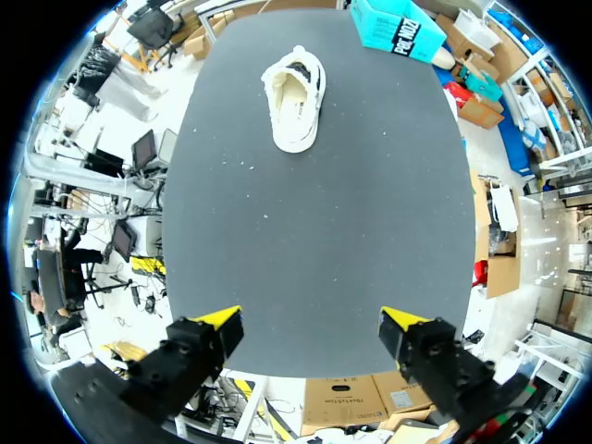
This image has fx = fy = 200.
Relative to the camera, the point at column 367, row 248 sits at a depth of 325 millimetres.
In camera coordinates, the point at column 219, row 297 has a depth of 331 millimetres.
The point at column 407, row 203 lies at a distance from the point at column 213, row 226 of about 364 millimetres.
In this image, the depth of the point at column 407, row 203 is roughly 324 millimetres.
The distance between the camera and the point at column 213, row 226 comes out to 332 millimetres.
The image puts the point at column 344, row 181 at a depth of 326 millimetres.
